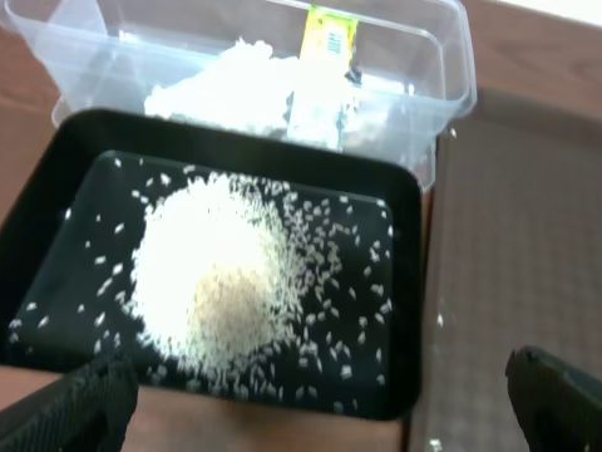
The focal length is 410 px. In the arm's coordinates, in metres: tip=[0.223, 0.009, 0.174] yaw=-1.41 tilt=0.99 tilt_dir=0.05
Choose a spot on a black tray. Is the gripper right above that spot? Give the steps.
Black tray: at (35, 269)
Spot straight below the gripper: (267, 429)
Error right in the image: about -0.167 m
Error up in the image: about 0.096 m
Image right, in the arm's axes = (cos(yaw), sin(yaw)) = (cos(-1.41), sin(-1.41)) = (0.160, -0.987)
Image up, in the arm's axes = (-sin(yaw), cos(yaw)) = (0.987, 0.160)
Move = error right * image right + error up * image up = -0.167 * (0.160, -0.987) + 0.096 * (0.987, 0.160) = (0.068, 0.180) m
Goal = tip + move = (0.223, 0.009) + (0.068, 0.180) = (0.291, 0.189) m
Length of the move = sqrt(0.068^2 + 0.180^2) = 0.192 m
Lined up (within 0.02 m)? 0.192 >= 0.02, so no
